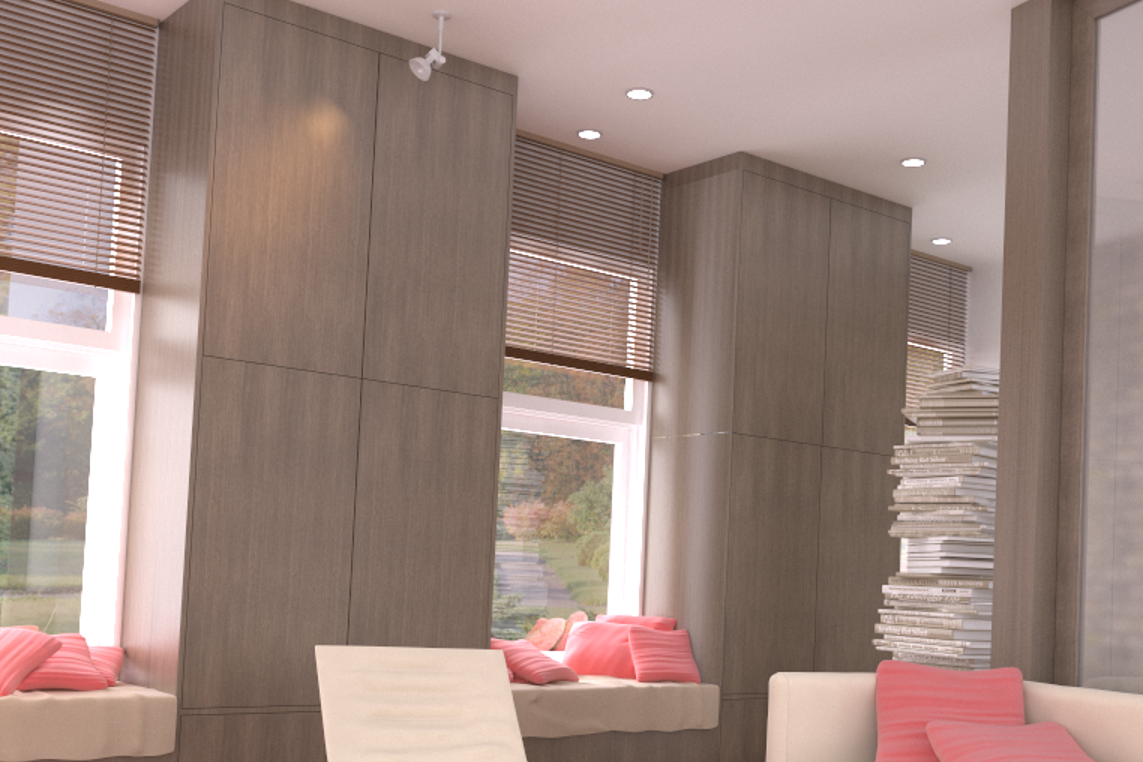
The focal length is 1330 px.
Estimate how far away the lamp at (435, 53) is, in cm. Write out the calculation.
Edge pixels: (450, 13), (418, 79)
Physical size: about 28.7 cm
Size in the image = sqrt((450 - 418)^2 + (79 - 13)^2) = 73 px
Distance from the camera = focal length * physical size / size in the image = 1330 * 28.7 / 73 = 522.9 cm
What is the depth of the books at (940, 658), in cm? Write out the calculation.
Edge pixels: (891, 656), (990, 662)
Physical size: about 44.9 cm
Size in the image = sqrt((990 - 891)^2 + (662 - 656)^2) = 99 px
Distance from the camera = focal length * physical size / size in the image = 1330 * 44.9 / 99 = 603.2 cm
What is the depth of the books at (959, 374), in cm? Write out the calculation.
Edge pixels: (929, 376), (999, 373)
Physical size: about 32.1 cm
Size in the image = sqrt((999 - 929)^2 + (376 - 373)^2) = 70 px
Distance from the camera = focal length * physical size / size in the image = 1330 * 32.1 / 70 = 609.9 cm
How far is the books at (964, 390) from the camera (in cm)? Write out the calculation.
Edge pixels: (923, 390), (997, 389)
Physical size: about 34.4 cm
Size in the image = sqrt((997 - 923)^2 + (390 - 389)^2) = 74 px
Distance from the camera = focal length * physical size / size in the image = 1330 * 34.4 / 74 = 618.3 cm
